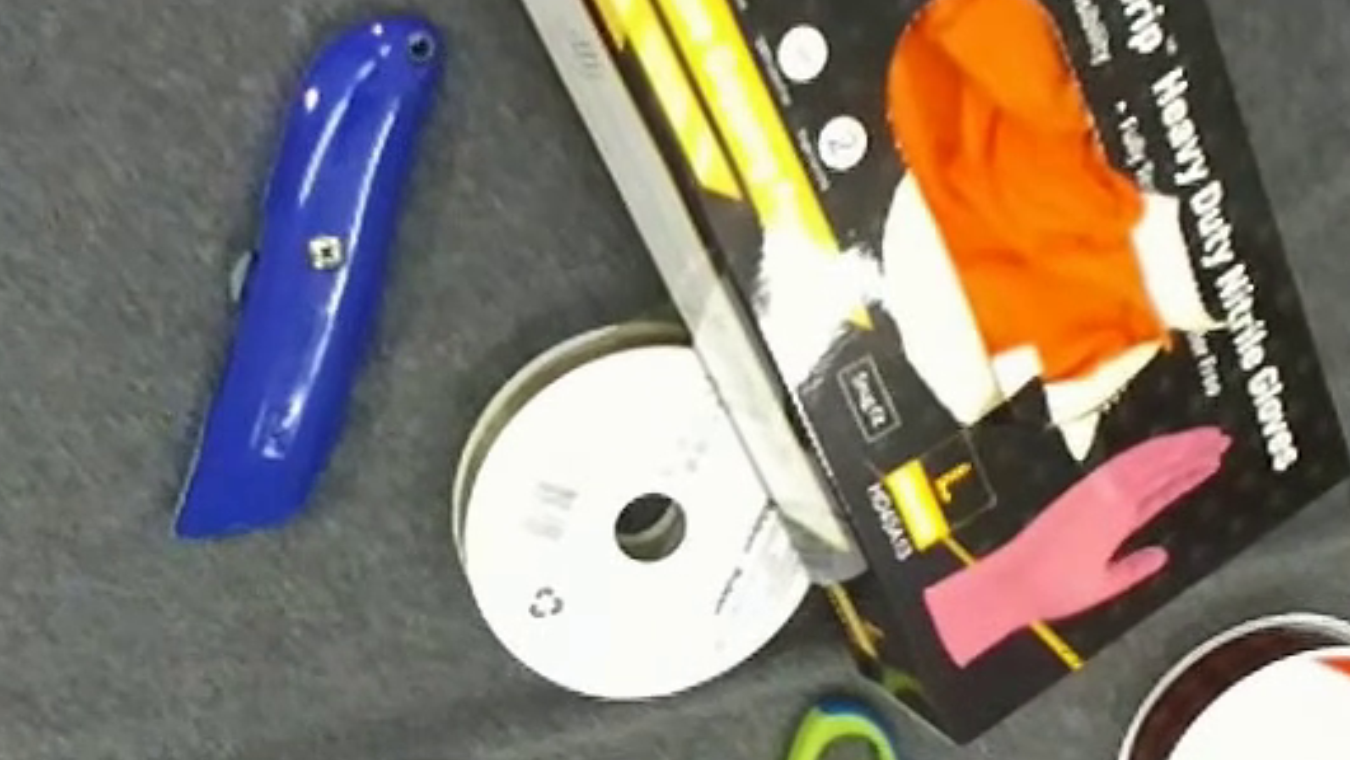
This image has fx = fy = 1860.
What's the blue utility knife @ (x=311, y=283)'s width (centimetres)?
Roughly 3.3 centimetres.
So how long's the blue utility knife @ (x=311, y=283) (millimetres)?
Roughly 133 millimetres.
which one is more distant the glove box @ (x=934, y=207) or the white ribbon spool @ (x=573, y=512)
The white ribbon spool.
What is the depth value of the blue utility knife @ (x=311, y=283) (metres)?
Roughly 0.456 metres.
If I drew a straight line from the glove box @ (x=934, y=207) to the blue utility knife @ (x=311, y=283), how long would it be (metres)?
Roughly 0.152 metres.
